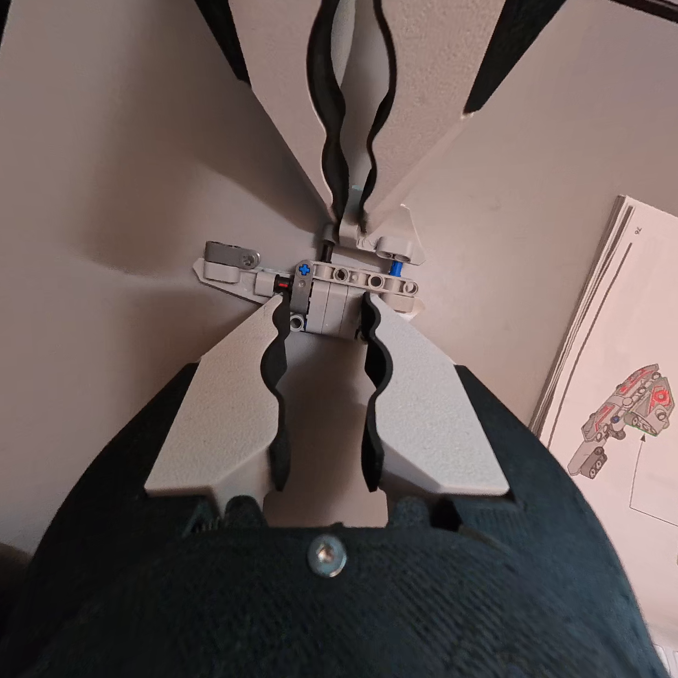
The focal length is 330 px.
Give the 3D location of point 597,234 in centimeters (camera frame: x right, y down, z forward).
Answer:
(12.8, -5.2, 16.6)

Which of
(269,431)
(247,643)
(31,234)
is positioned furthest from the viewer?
(31,234)

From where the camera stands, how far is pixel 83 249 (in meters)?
0.147

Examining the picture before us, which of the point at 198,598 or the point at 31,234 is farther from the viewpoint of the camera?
the point at 31,234

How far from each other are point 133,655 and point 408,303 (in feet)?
0.450

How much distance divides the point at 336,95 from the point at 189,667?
5.07 inches

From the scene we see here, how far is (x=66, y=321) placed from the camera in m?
0.149

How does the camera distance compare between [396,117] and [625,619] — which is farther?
[396,117]

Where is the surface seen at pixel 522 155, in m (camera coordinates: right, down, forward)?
(0.089, -0.090, 0.160)

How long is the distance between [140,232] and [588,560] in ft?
0.603

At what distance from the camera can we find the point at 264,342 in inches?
3.94

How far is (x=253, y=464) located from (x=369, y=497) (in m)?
0.118

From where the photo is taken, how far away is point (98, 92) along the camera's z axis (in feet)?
0.466

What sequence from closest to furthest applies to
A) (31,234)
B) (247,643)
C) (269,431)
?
(247,643) < (269,431) < (31,234)

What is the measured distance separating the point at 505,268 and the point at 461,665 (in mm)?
158

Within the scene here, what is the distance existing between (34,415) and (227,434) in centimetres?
14.4

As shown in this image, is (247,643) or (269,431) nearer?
(247,643)

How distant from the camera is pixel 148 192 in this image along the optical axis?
0.148 meters

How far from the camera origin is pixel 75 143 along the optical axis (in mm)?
143

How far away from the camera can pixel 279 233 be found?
0.154 metres

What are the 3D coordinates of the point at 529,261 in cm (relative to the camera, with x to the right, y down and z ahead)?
(9.4, -3.9, 16.5)

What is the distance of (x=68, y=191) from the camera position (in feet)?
0.475

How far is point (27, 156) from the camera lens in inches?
5.58
